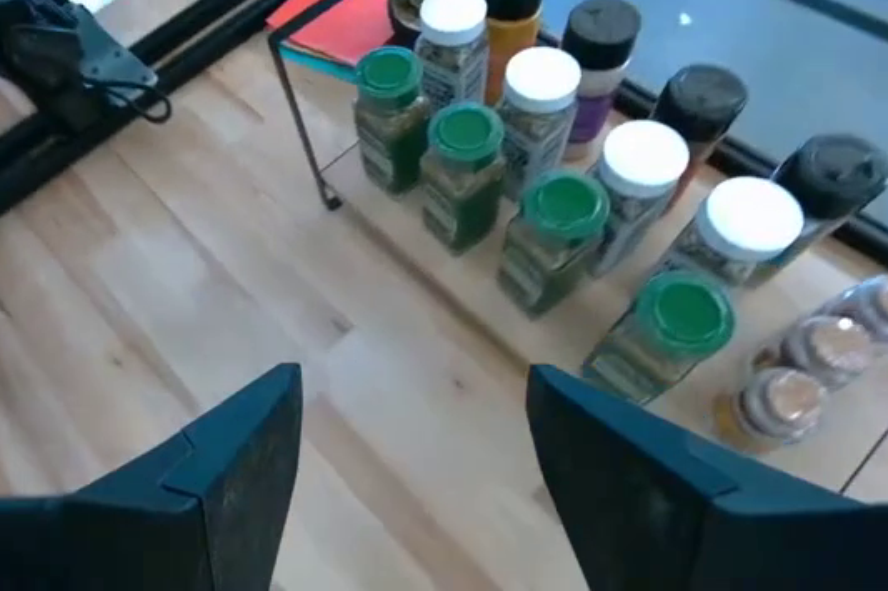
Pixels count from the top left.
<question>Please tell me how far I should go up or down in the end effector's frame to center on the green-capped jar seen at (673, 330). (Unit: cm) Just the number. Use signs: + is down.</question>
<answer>5.1</answer>
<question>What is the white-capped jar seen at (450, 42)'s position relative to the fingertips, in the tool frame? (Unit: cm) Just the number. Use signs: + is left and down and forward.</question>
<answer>(-4.2, -8.5, 28.0)</answer>
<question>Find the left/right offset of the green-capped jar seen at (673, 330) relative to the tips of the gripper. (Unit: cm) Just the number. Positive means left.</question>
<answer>-13.6</answer>
